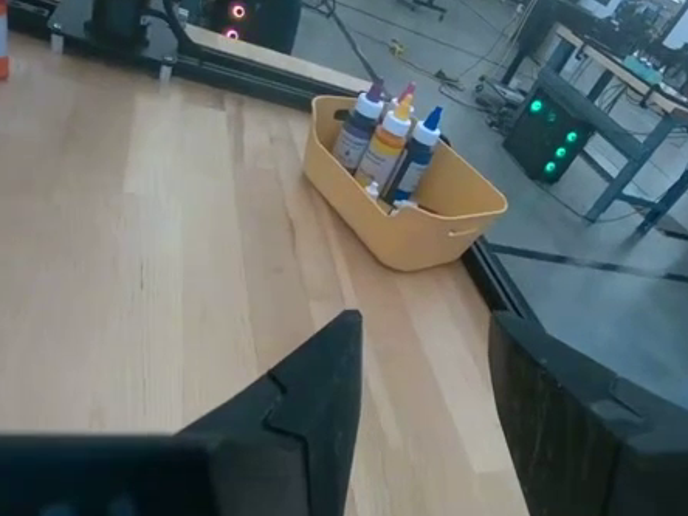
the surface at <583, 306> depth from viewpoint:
2337 millimetres
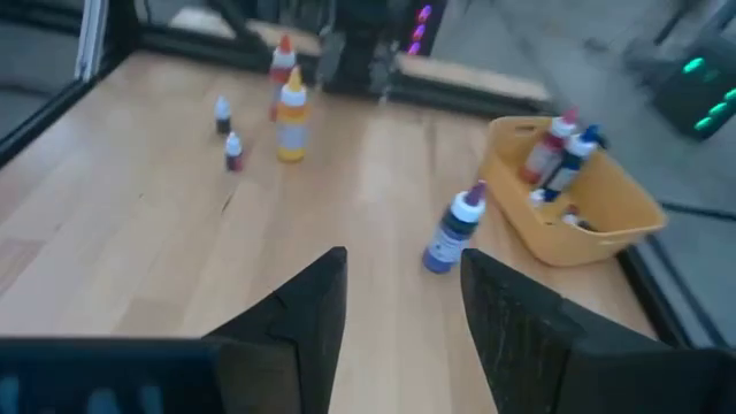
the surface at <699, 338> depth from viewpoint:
367 millimetres
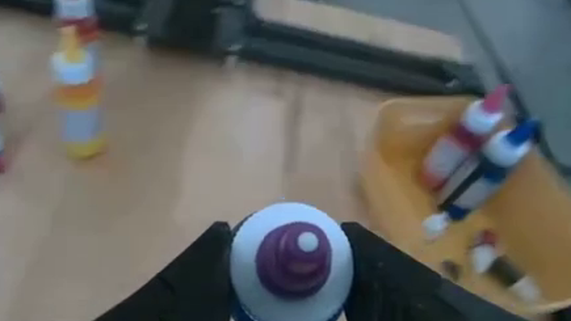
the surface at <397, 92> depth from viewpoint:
535 millimetres
